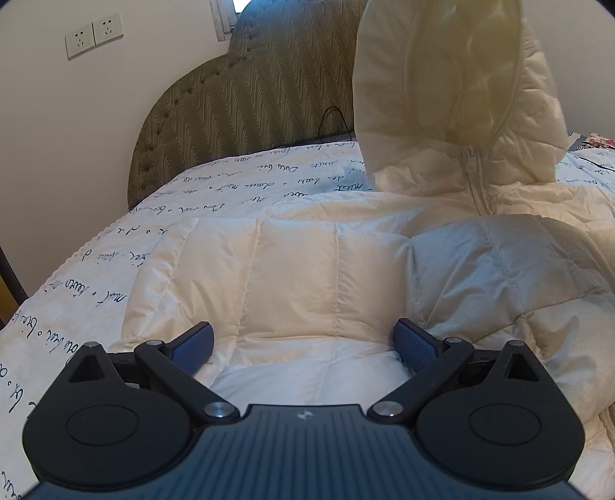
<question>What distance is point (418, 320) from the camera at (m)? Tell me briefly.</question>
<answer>Close to 0.136 m.</answer>
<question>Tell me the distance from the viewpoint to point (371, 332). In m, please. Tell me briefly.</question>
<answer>About 0.141 m from the camera.</answer>
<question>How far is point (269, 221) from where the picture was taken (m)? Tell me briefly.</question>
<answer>0.188 m.</answer>
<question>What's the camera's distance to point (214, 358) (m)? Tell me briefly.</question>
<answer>Approximately 0.138 m.</answer>
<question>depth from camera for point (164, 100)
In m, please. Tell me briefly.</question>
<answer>0.608 m, roughly.</answer>
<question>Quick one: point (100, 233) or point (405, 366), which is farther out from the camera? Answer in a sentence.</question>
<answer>The more distant is point (100, 233).</answer>
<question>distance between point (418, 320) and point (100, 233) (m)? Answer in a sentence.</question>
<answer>It's about 0.473 m.</answer>
